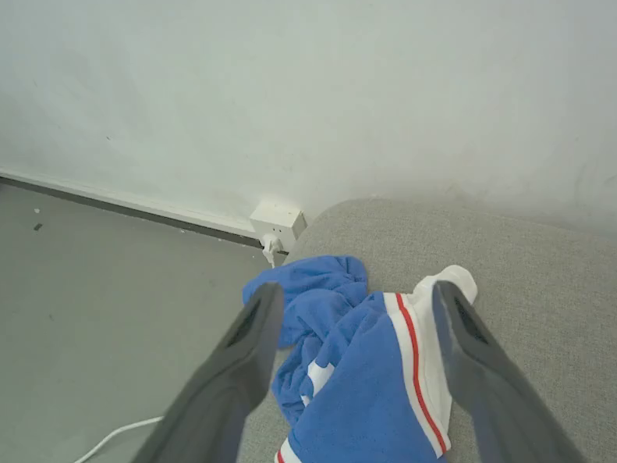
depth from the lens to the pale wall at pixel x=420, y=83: 18 inches
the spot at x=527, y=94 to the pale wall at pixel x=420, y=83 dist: 5 inches
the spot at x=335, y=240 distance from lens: 17 inches
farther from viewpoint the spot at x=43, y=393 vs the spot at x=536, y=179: the spot at x=43, y=393
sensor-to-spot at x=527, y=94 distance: 15 inches
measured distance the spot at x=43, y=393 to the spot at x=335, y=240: 28 inches
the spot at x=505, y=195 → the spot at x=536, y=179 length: 2 inches
